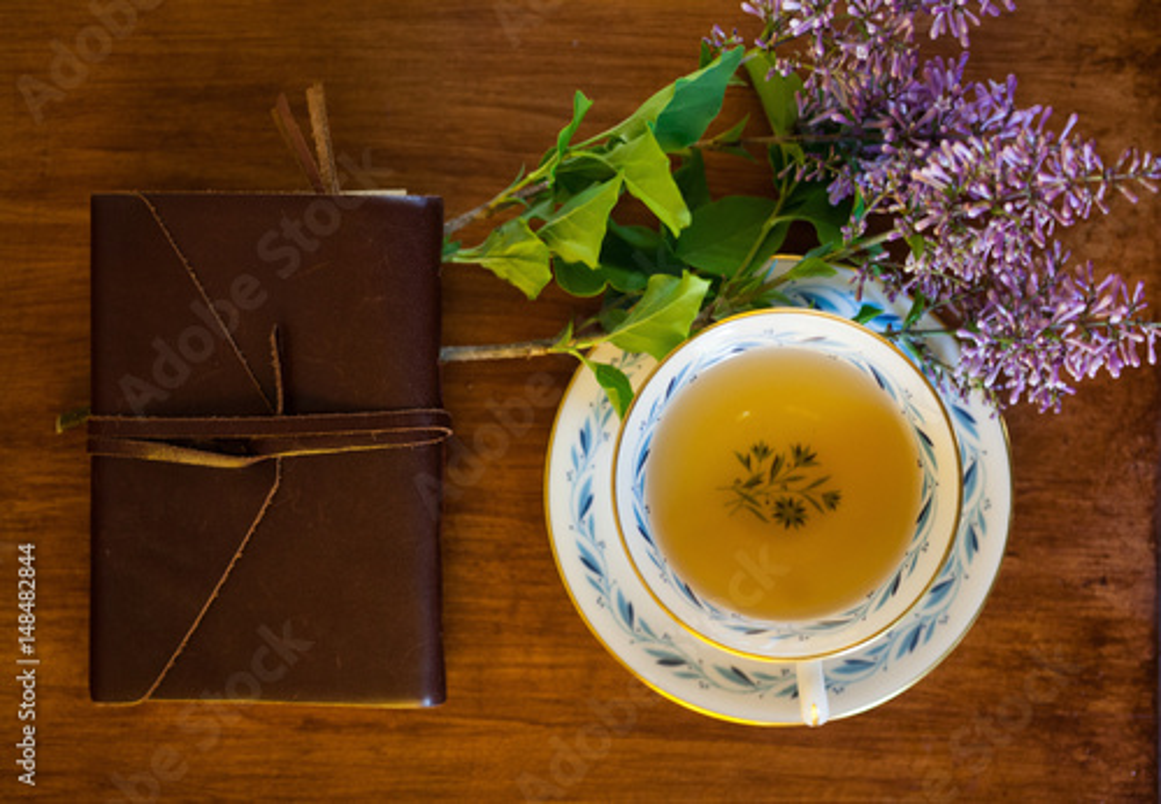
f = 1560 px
- the brown leather cover distance from lens: 48.4 centimeters
- the leather cord tie distance from lens: 47.5 centimeters
- the gold rim on teacup located at (927, 537) distance from lens: 48.1 centimeters
- the saucer located at (723, 668) distance from lens: 51.4 centimeters
- the teacup located at (785, 486) distance from lens: 51.6 centimeters
- the spot at (179, 537) distance from lens: 48.7 centimeters
- the spot at (333, 570) depth: 48.7 centimeters
